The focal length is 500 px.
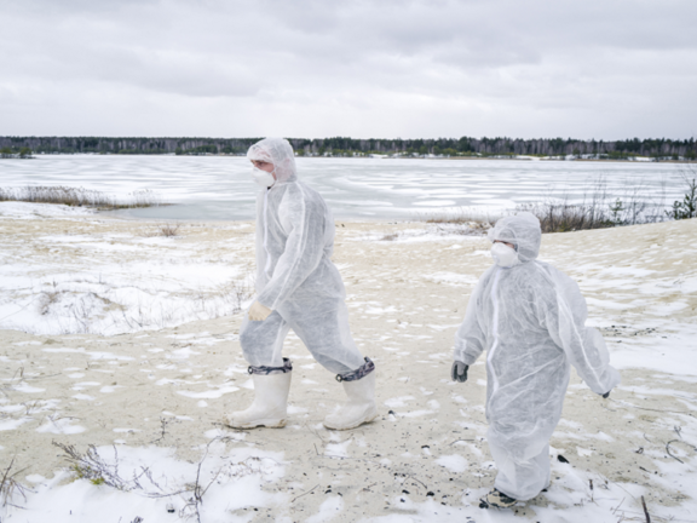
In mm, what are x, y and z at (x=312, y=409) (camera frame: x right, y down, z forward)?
(-253, 1050, 3558)

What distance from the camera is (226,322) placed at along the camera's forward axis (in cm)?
618

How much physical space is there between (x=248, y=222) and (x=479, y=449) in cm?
1721

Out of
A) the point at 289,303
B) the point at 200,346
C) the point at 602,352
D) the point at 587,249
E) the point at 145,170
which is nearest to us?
the point at 602,352

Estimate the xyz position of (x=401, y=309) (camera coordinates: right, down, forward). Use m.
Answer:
(0.73, 0.66, 6.96)

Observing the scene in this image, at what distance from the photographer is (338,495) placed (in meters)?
2.45

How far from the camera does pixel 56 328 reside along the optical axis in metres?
6.21

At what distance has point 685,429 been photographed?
3166mm

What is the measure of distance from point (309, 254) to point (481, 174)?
170 ft

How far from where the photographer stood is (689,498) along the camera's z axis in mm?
2414

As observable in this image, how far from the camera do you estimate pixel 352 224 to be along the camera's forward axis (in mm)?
18472

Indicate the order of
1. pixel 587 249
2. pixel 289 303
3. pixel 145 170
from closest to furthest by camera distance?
1. pixel 289 303
2. pixel 587 249
3. pixel 145 170

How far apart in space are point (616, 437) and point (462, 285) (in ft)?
18.4

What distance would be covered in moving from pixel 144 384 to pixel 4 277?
19.3 feet

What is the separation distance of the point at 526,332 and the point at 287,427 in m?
1.69

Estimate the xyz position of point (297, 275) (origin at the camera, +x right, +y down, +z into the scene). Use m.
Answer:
(-0.28, 0.07, 2.71)

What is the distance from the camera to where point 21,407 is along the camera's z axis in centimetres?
317

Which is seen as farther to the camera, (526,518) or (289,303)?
(289,303)

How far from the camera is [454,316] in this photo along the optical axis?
6572 mm

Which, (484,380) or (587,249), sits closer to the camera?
(484,380)

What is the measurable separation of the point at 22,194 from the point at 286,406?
31241 mm

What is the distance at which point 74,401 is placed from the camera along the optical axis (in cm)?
338
